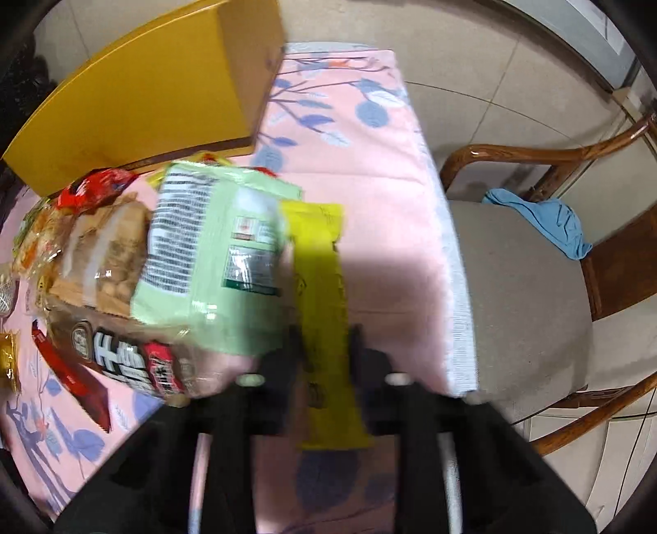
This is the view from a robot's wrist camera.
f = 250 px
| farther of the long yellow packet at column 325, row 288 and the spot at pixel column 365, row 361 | long yellow packet at column 325, row 288 |
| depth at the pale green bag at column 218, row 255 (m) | 0.12 |
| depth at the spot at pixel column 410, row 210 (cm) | 15 |
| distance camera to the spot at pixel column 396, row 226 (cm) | 15 |
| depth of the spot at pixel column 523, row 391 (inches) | 12 |
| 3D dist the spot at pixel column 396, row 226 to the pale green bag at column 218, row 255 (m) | 0.10 |
